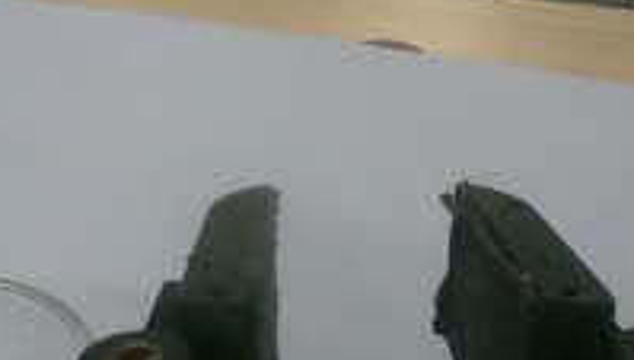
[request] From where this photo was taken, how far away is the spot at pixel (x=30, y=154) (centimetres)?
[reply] Approx. 30 cm.
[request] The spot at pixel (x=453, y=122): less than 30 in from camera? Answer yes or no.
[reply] Yes.
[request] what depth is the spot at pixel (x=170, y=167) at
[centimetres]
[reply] Approx. 29 cm.
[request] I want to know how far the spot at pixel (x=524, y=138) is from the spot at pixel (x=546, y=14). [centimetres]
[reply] Approx. 14 cm.
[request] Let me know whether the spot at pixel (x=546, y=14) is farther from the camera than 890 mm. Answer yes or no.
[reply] No.
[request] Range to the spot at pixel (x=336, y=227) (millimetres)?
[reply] Approx. 265 mm.
